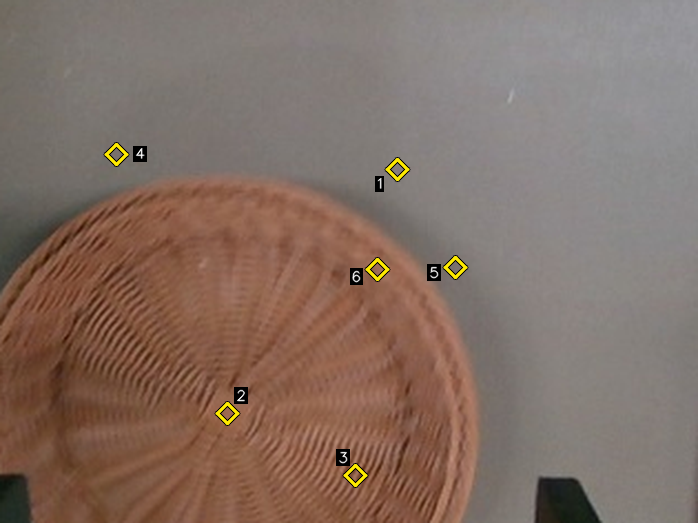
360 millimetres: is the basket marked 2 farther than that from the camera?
yes
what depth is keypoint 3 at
542 millimetres
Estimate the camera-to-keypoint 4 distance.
520 millimetres
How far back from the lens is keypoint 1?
519 millimetres
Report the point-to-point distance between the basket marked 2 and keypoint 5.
165 millimetres
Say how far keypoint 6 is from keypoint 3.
146 millimetres
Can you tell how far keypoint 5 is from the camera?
530 millimetres
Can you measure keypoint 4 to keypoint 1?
171 millimetres
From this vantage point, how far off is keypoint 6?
472 millimetres
